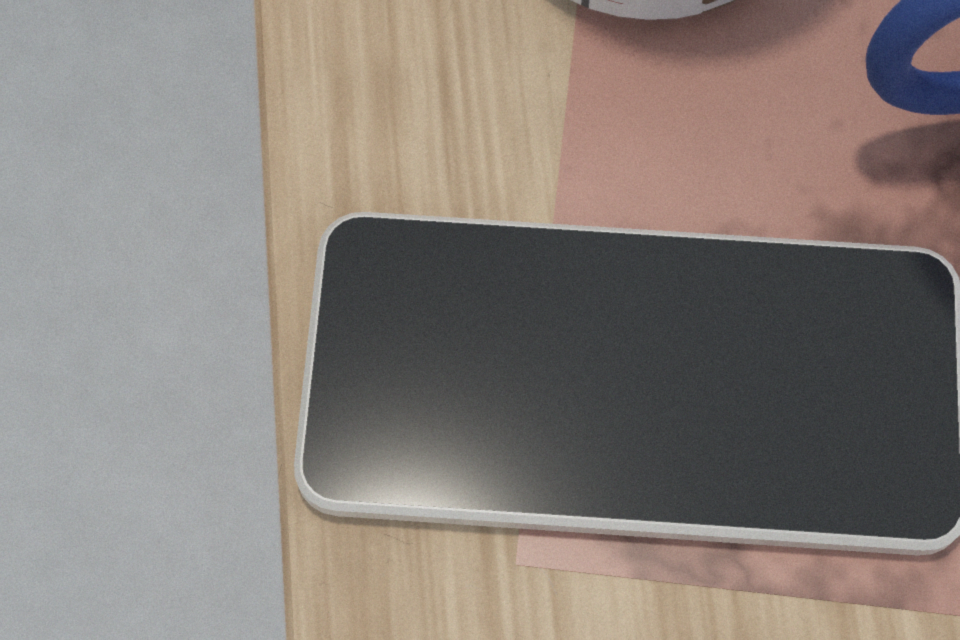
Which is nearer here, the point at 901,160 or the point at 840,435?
the point at 840,435

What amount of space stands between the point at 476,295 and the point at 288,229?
50 mm

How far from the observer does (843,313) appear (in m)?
0.390

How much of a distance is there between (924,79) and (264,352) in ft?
2.628

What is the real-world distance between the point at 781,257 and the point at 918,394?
44 millimetres

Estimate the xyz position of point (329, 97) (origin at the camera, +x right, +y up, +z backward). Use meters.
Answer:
(-0.037, 0.055, -0.419)

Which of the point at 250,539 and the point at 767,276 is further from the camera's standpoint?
the point at 250,539

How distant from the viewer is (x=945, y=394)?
0.383m

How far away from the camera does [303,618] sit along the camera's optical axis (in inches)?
14.71

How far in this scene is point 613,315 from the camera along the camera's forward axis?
389 mm

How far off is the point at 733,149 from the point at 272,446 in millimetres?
746

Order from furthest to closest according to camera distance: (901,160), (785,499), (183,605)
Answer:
1. (183,605)
2. (901,160)
3. (785,499)

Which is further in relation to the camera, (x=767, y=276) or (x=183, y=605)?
(x=183, y=605)

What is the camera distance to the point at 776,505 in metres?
0.374

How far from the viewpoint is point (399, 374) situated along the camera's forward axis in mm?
384

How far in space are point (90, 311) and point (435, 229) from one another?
2.622 ft

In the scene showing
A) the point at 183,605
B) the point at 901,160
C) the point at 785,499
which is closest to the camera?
the point at 785,499

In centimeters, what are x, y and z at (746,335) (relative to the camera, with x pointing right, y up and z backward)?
(6.1, -0.4, -38.8)

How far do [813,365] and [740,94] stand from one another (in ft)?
0.246

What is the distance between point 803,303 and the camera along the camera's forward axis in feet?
1.281

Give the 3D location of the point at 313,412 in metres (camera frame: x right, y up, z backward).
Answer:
(-0.037, -0.021, -0.381)

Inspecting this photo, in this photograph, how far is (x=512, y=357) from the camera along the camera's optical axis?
0.386 m

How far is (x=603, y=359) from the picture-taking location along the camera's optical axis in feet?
1.265
